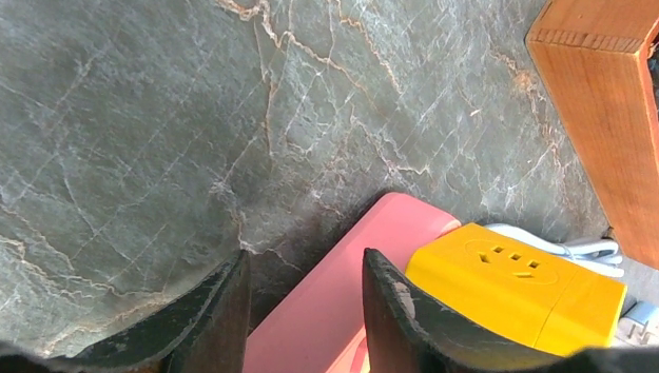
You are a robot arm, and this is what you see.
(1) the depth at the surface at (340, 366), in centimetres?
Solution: Approx. 14.3 cm.
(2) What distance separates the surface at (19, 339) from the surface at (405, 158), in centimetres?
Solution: Approx. 14.8 cm.
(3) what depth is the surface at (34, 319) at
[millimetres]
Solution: Approx. 119 mm.
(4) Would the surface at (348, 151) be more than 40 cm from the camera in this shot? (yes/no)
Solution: No.
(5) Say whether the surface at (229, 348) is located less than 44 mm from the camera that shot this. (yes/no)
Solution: No.
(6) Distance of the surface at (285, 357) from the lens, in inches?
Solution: Approx. 5.6 in.
